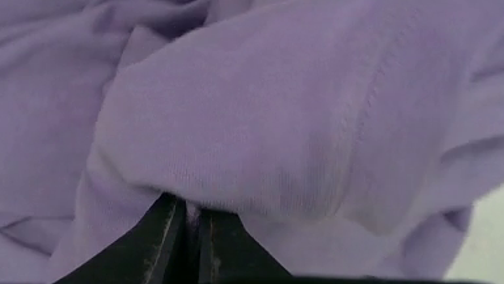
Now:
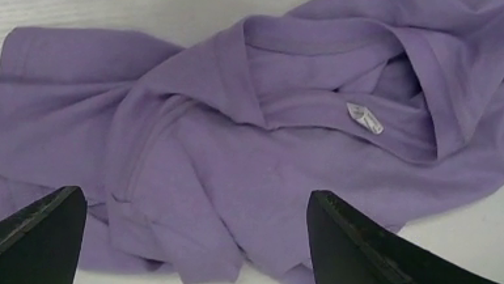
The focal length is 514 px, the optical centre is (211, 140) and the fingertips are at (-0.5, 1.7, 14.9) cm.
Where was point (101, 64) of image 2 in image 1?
out of view
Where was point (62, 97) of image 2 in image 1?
out of view
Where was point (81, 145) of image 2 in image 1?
out of view
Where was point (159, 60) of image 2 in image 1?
out of view
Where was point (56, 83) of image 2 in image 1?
out of view
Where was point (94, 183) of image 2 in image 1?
[10, 191]
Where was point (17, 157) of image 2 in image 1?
out of view
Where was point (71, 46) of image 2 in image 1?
out of view
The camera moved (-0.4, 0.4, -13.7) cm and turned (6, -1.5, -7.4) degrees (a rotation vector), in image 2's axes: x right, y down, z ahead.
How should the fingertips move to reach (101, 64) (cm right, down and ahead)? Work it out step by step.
Match in image 1: out of view, so can't triangulate
Estimated depth ≈ 38.1 cm
Right of the camera = (x − centre x) × depth / focal length = (101 − 211) × 38.1 / 514 = -8.2 cm
Down from the camera = (y − centre y) × depth / focal length = (64 − 140) × 38.1 / 514 = -5.6 cm
Offset = (right, down, depth) − fingertips = (-8.2, -5.6, 38.1) − (-0.5, 1.7, 14.9) = (-7.7, -7.3, 23.2) cm
If I closed now, would that point be between the fingertips? no
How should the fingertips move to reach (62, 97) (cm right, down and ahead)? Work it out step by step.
Match in image 1: out of view, so can't triangulate
Estimated depth ≈ 36.6 cm
Right of the camera = (x − centre x) × depth / focal length = (62 − 211) × 36.6 / 514 = -10.6 cm
Down from the camera = (y − centre y) × depth / focal length = (97 − 140) × 36.6 / 514 = -3.1 cm
Offset = (right, down, depth) − fingertips = (-10.6, -3.1, 36.6) − (-0.5, 1.7, 14.9) = (-10.1, -4.8, 21.7) cm
If I closed now, would that point be between the fingertips? no
